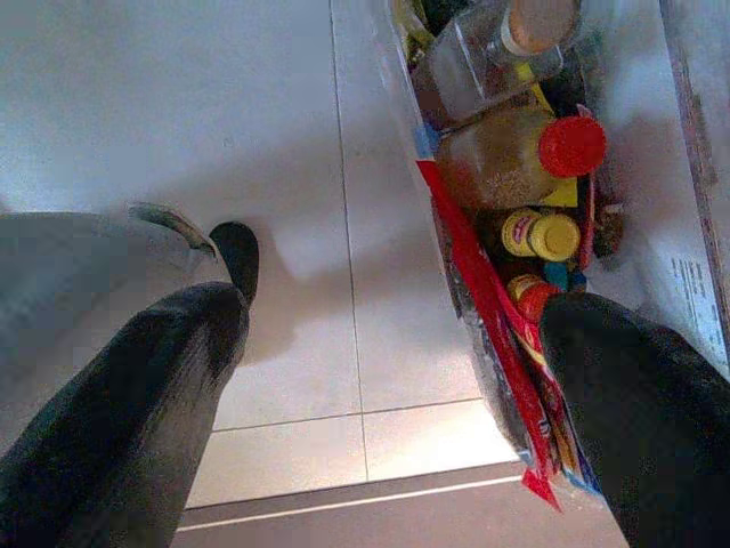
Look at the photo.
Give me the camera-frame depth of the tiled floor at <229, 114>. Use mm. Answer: Around 574 mm.
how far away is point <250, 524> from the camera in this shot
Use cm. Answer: I'd say 73.0 cm.
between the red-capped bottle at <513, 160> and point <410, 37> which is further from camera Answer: The more distant is point <410, 37>.
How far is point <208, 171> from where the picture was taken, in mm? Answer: Looks like 587 mm.
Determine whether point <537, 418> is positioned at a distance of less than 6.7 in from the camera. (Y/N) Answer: N
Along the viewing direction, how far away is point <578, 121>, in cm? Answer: I'd say 25.8 cm.
